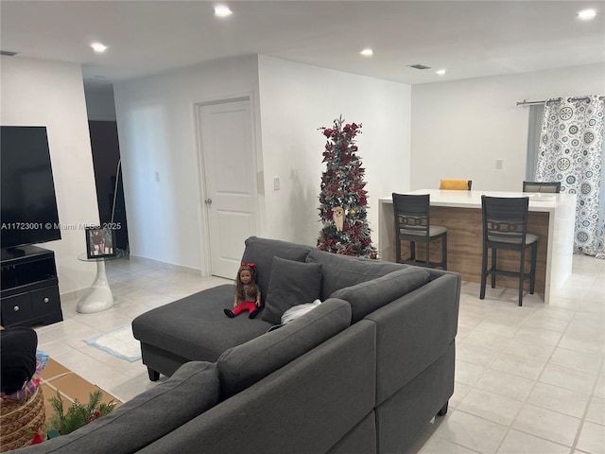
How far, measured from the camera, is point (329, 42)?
4.09 metres

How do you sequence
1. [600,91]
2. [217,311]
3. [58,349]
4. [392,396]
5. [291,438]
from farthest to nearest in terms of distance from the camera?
[600,91] > [58,349] > [217,311] > [392,396] > [291,438]

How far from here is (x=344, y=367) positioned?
1.69 m

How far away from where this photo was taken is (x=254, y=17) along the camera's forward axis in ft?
10.6

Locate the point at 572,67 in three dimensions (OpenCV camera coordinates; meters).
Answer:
(3.53, -2.08, 5.92)

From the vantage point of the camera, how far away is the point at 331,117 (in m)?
5.65

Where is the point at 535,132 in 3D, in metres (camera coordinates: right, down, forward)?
(3.27, -1.32, 6.36)

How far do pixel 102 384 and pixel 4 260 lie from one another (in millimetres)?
1684

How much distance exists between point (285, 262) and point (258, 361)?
138cm

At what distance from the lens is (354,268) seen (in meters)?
2.68

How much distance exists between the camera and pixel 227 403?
1.31 m

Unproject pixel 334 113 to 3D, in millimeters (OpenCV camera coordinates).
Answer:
(398, -1433, 5695)

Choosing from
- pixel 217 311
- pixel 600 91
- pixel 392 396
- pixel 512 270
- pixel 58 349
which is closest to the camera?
pixel 392 396

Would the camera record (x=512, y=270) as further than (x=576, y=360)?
Yes

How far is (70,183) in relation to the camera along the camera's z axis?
15.6ft

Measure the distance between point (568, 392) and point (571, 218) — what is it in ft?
8.87

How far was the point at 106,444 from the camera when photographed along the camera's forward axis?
1104 mm

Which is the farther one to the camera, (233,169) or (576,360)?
(233,169)

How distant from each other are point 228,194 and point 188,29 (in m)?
2.09

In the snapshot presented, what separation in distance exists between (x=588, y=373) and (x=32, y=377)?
3.20 m

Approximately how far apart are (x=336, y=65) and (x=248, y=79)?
1231 millimetres

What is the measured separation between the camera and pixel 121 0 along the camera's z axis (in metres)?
2.76

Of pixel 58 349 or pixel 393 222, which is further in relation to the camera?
pixel 393 222
